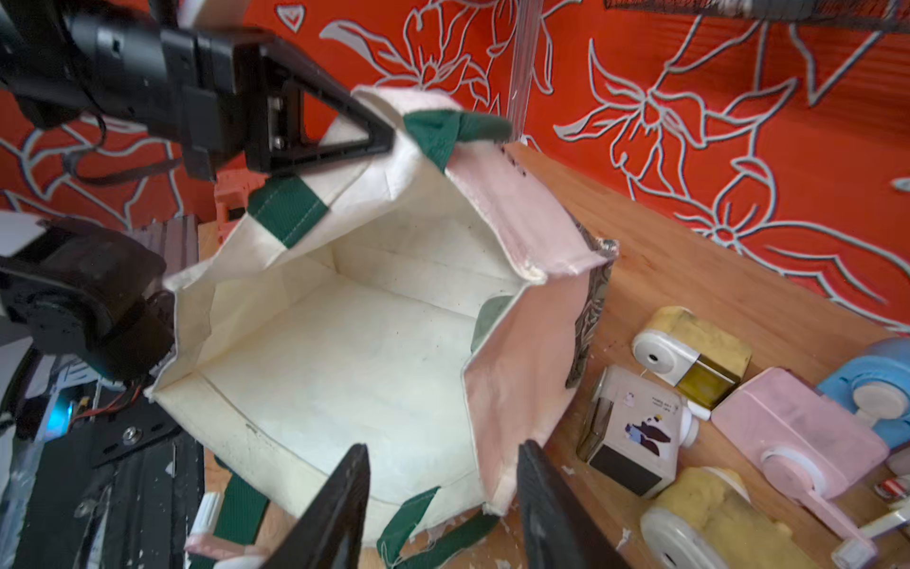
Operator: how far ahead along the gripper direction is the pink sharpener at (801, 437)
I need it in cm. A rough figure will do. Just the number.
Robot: 11
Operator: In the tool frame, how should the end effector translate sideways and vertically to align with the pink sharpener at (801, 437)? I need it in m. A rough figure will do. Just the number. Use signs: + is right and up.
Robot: (+0.27, -0.12)
